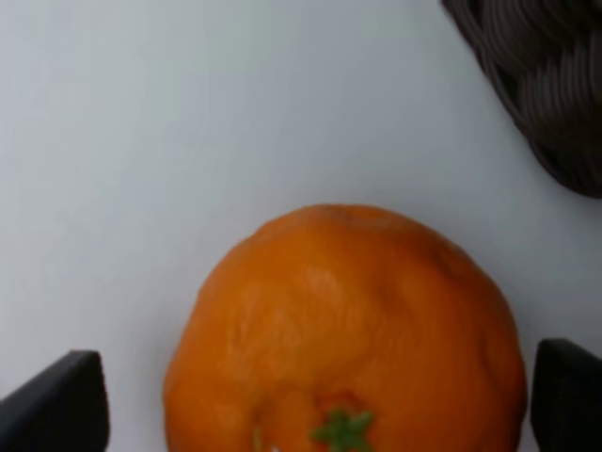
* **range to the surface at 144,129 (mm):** 152
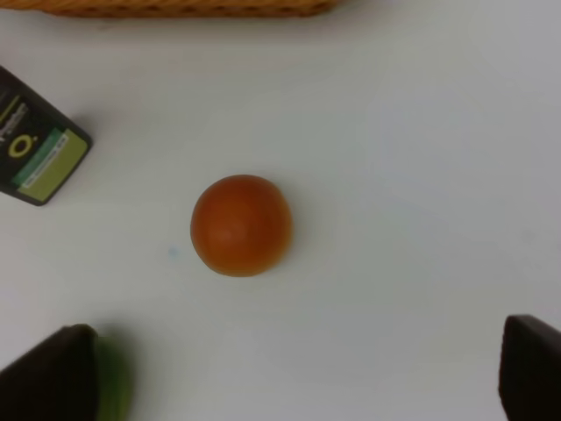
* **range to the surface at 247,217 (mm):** 315
